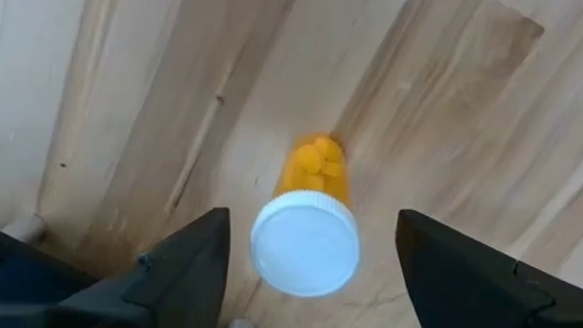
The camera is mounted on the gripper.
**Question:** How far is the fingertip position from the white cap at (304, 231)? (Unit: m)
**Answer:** 0.005

